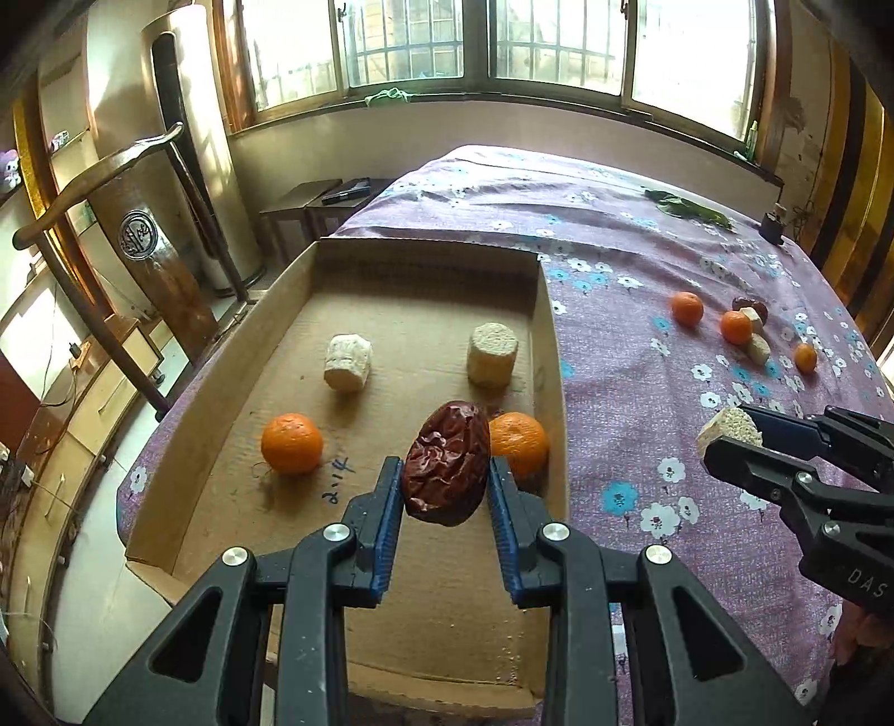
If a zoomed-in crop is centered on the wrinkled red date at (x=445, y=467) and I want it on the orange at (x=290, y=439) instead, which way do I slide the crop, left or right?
left
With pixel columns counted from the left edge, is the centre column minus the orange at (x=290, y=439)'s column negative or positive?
positive
